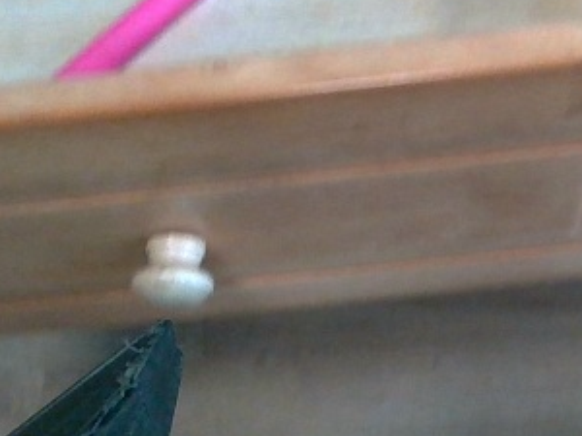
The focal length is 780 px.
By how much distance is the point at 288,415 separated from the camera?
57.4 centimetres

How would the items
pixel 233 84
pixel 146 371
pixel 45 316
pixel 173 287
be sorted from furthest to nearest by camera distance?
pixel 45 316
pixel 173 287
pixel 233 84
pixel 146 371

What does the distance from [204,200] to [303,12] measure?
14.8 centimetres

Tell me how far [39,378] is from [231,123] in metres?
0.48

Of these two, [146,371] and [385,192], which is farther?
[385,192]

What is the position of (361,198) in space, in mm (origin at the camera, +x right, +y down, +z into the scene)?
(22, -6, 236)

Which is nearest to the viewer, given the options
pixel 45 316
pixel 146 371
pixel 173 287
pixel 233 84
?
pixel 146 371

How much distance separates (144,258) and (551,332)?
0.38 meters

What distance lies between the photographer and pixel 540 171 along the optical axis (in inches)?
8.73

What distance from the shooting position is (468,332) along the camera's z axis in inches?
22.42

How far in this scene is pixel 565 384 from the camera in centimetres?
53.8

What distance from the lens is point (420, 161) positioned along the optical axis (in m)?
0.22

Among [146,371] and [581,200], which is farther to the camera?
[581,200]

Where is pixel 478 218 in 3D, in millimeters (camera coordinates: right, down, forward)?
(60, 0, 245)

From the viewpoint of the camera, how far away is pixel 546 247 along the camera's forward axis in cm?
26.3

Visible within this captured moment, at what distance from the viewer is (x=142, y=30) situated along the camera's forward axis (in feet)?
1.19

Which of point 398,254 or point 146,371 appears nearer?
point 146,371

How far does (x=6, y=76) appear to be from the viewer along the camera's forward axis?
1.230ft

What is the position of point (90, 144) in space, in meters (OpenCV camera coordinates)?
(-0.052, -0.020, 0.214)

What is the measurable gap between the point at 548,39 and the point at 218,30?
8.24 inches

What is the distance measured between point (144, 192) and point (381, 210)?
0.07m

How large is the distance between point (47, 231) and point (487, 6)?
0.20m

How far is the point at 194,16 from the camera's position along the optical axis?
367 millimetres
